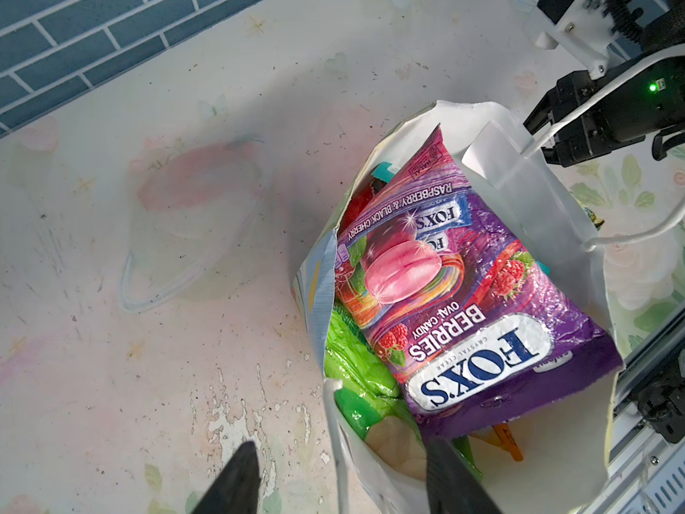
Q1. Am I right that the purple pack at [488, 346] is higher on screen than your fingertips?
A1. Yes.

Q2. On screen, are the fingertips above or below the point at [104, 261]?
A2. Below.

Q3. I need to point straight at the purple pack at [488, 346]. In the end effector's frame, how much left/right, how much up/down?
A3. 9.3 cm right, 5.3 cm down.

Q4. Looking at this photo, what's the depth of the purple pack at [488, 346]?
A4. 21.2 cm.

